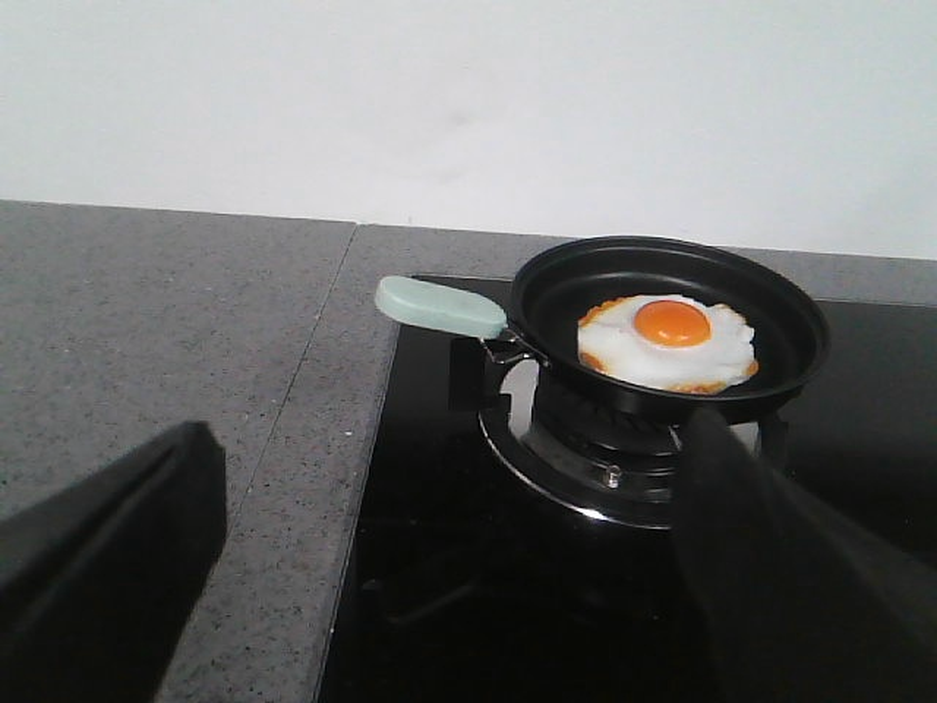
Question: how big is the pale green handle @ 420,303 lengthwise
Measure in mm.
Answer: 62

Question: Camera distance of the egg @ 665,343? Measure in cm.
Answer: 37.8

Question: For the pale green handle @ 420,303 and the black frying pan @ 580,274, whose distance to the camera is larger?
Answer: black frying pan

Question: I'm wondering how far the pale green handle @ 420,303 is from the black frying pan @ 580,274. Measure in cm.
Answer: 16.2

